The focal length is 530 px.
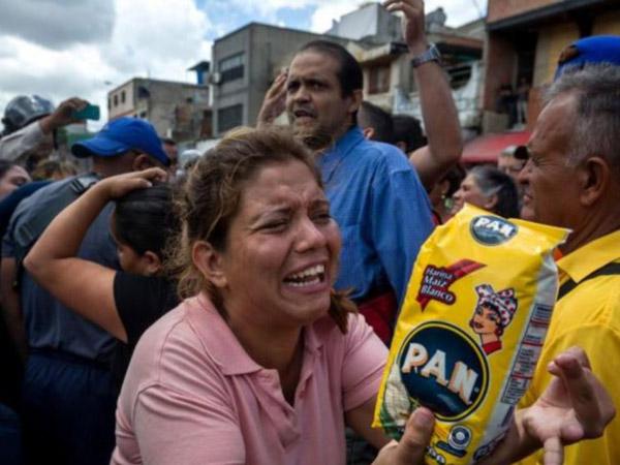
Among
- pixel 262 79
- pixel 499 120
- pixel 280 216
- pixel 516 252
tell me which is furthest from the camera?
pixel 262 79

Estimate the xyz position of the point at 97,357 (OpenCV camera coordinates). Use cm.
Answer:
(-81, 47, 201)

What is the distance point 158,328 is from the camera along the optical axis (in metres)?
1.32

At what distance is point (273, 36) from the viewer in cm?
3166

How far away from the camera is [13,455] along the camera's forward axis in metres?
2.03

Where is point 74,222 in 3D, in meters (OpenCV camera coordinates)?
(-0.84, -0.04, 1.89)

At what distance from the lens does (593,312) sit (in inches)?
43.6

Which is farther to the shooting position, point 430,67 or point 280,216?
point 430,67

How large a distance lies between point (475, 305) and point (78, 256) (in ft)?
5.36

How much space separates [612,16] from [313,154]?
16081 mm

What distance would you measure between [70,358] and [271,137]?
126 centimetres

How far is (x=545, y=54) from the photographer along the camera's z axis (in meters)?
16.3

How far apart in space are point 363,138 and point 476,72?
55.1 feet

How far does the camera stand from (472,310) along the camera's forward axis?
3.00 ft

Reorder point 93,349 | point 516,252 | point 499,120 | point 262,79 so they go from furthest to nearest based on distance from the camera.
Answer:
point 262,79 → point 499,120 → point 93,349 → point 516,252

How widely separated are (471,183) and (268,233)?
268 cm

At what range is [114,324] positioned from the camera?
1.62m

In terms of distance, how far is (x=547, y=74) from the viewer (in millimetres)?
16047

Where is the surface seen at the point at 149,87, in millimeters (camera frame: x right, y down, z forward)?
(-14183, -12814, 46594)

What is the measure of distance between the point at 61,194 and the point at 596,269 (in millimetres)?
2121

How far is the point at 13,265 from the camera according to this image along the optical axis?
246 centimetres

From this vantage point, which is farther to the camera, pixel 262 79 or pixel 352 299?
pixel 262 79
